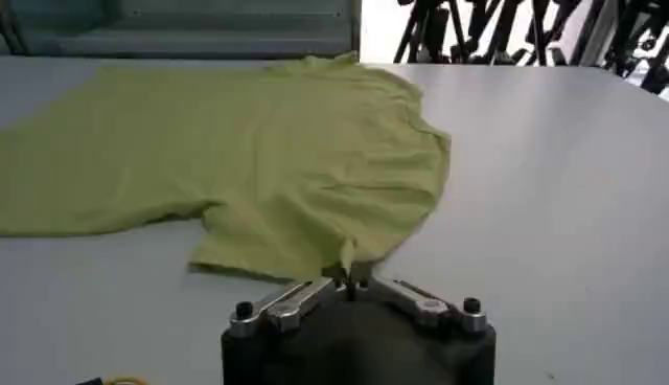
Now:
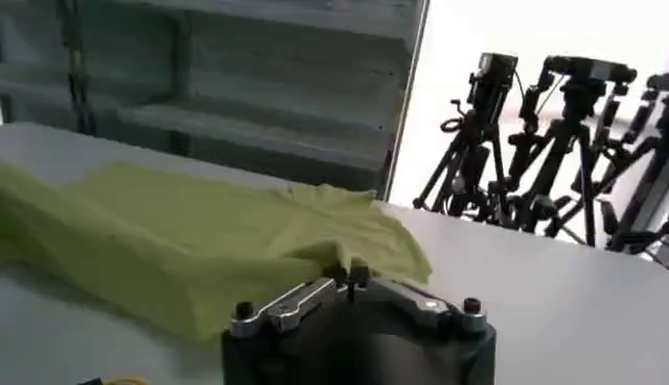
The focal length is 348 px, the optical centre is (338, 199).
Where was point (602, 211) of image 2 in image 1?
[554, 59]
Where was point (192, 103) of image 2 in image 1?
[134, 22]
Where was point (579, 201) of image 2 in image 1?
[533, 52]
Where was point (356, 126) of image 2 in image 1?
[313, 16]
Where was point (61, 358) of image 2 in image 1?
[160, 185]
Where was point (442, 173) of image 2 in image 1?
[405, 50]
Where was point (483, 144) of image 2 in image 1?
[442, 5]
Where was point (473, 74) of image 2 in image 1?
out of view
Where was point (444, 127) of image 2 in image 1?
[401, 0]
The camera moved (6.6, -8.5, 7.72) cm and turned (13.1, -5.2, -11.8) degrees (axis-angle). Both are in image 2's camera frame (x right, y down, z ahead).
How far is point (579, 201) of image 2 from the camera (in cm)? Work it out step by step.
Same point in image 1: (533, 52)
Lens distortion: small
With the camera's turn undone = (533, 52) rotated by (-13.1, 5.2, 11.8) degrees = (583, 178)
Disparity in y = 178 - 201 = -23 px
Pixels from centre = 178 - 199 = -21 px
Depth = (focal length × move down - pixels from centre × move ahead) / disparity = (348 × (-8.5) - (-21) × 7.72) / (-23) = (-2958 - (-162.12)) / (-23) = -2795.88 / (-23) = 121.6 cm
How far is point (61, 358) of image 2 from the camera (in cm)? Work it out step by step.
Same point in image 1: (160, 185)
Lens distortion: small
With the camera's turn undone = (160, 185) rotated by (-13.1, 5.2, 11.8) degrees = (196, 232)
Disparity in x = 196 - 61 = 135 px
Pixels from centre = 196 - 338 = -142 px
Depth = (focal length × move right - pixels from centre × move ahead) / disparity = (348 × 6.6 - (-142) × 7.72) / 135 = (2296.8 - (-1096.24)) / 135 = 3393.04 / 135 = 25.1 cm
